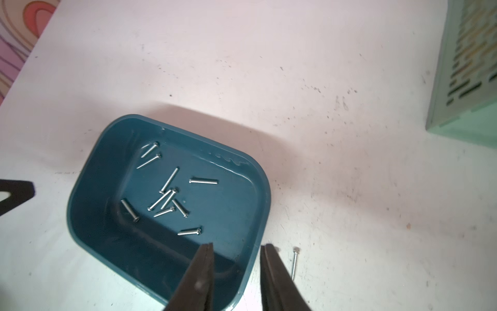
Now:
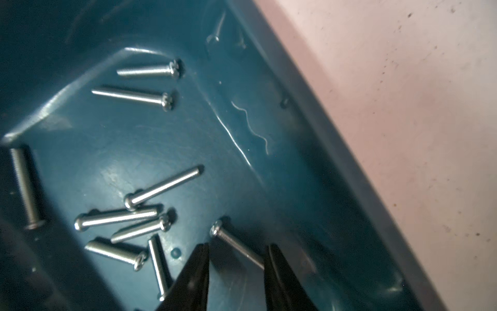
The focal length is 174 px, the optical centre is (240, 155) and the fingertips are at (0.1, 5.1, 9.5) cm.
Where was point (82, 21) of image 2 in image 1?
[127, 149]
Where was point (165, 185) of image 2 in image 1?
[169, 180]
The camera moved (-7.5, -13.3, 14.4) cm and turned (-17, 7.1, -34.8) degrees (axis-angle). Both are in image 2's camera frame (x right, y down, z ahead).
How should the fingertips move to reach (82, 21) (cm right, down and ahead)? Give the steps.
In image 1: (127, 149)
Lens distortion: small
With the camera's turn undone = (127, 149) rotated by (17, -7.1, 34.8) degrees = (125, 7)
Shift in x = 125 - 82 = 43 px
Pixels from centre = 125 - 240 = -115 px
Depth = (focal length * move right - pixels from centre * move ahead) / shift = (174 * (-7.5) - (-115) * 14.4) / 43 = (-1305 - (-1656)) / 43 = 351 / 43 = 8.2 cm
Right of the camera: about -7.4 cm
Down from the camera: about -5.9 cm
From the fingertips = (right, down, depth) - fingertips = (-7.4, -5.9, 8.2) - (0.1, 5.1, 9.5) = (-7.5, -11.0, -1.3) cm
Between the fingers? no
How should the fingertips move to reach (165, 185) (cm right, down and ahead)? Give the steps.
In image 1: (169, 180)
Lens distortion: small
With the camera's turn undone = (169, 180) rotated by (17, -7.1, 34.8) degrees = (154, 74)
Shift in y = 74 - 185 = -111 px
Pixels from centre = 74 - 155 = -81 px
Depth = (focal length * move down - pixels from centre * move ahead) / shift = (174 * (-13.3) - (-81) * 14.4) / (-111) = (-2314.2 - (-1166.4)) / (-111) = -1147.8 / (-111) = 10.3 cm
Right of the camera = (x - centre x) * depth / focal length = (165 - 240) * 10.3 / 174 = -4.4 cm
Down from the camera = (y - centre y) * depth / focal length = (185 - 155) * 10.3 / 174 = 1.8 cm
From the fingertips = (right, down, depth) - fingertips = (-4.4, 1.8, 10.3) - (0.1, 5.1, 9.5) = (-4.5, -3.3, 0.8) cm
Between the fingers? no
